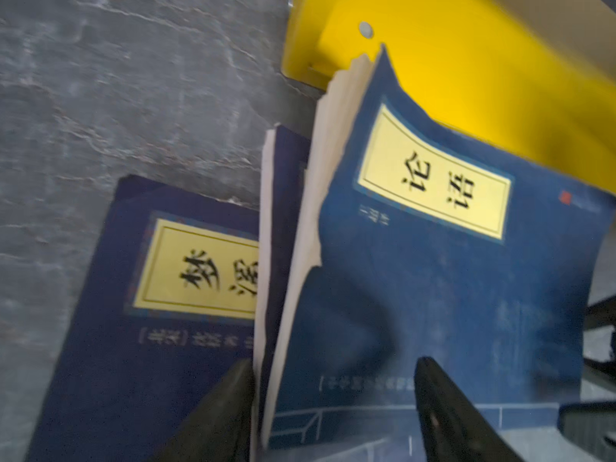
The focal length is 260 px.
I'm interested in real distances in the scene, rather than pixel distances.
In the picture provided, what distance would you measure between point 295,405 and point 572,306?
0.166 meters

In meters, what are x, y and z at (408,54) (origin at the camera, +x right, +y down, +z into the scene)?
(0.064, -0.105, 0.158)

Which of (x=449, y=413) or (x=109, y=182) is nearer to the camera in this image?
(x=449, y=413)

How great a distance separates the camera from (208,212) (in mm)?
105

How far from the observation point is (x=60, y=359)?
8.7 cm

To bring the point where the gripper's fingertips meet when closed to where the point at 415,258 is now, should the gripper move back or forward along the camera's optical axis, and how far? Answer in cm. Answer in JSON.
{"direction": "forward", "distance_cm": 1.9}

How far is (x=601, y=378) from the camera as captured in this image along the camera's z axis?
0.153 m

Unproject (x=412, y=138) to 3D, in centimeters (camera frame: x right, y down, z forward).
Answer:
(4.8, -3.9, 11.3)

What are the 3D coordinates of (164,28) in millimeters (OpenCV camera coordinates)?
(-67, -90, 129)

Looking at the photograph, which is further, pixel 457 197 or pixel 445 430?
pixel 457 197

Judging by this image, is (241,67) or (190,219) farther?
(241,67)

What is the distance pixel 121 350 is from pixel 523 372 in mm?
183

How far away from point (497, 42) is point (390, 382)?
0.788ft

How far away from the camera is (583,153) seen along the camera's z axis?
211mm

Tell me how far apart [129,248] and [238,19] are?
121 mm

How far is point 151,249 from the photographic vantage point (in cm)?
9.9

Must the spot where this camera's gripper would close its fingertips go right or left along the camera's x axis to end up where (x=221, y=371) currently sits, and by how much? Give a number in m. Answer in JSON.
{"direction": "left", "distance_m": 0.039}

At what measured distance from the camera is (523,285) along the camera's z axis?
0.130 metres

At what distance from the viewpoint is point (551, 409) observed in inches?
5.21

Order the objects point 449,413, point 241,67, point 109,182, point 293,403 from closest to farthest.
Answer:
point 449,413
point 293,403
point 109,182
point 241,67

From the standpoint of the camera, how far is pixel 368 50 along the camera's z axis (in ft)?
0.485

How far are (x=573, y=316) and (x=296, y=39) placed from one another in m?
0.208

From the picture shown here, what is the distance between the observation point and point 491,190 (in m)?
0.128

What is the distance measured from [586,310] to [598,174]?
0.157 meters

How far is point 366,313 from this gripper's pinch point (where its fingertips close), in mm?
27

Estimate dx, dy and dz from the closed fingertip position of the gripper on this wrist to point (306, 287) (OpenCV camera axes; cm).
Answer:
(-0.8, -3.0, 0.3)

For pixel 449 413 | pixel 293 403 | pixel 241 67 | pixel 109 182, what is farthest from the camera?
pixel 241 67
